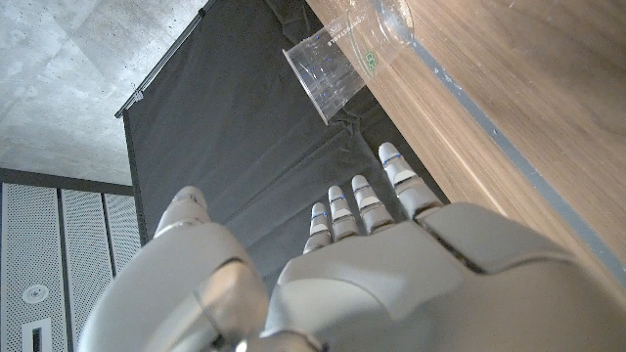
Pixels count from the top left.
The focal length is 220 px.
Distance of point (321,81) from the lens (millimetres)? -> 225 millimetres
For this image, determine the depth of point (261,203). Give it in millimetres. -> 595 millimetres
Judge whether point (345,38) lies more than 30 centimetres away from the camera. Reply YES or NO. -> NO
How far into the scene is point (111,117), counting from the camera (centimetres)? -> 112.8 centimetres
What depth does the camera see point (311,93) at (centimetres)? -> 22.5 centimetres
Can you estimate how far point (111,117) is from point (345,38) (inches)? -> 55.4 inches
